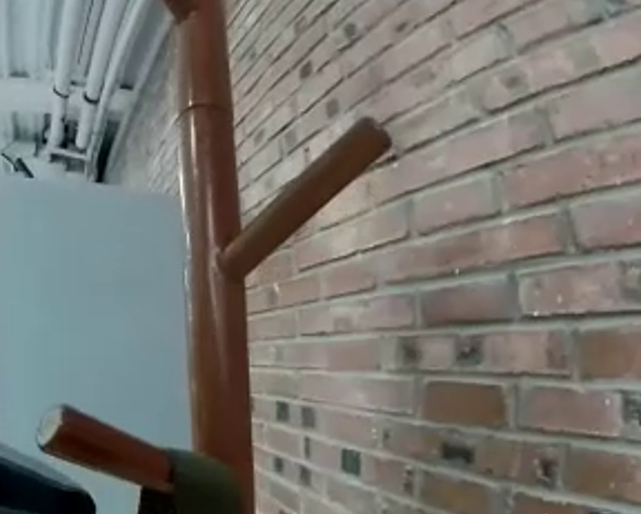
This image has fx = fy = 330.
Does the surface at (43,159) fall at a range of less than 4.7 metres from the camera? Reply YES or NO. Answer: YES
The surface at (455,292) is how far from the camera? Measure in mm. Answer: about 413 millimetres
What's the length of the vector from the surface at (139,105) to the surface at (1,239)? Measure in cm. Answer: about 148.6 centimetres
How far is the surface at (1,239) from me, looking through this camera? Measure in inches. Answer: about 19.1 inches
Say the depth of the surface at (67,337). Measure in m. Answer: about 0.526 metres
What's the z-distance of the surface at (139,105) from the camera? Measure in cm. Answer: about 169.4 centimetres
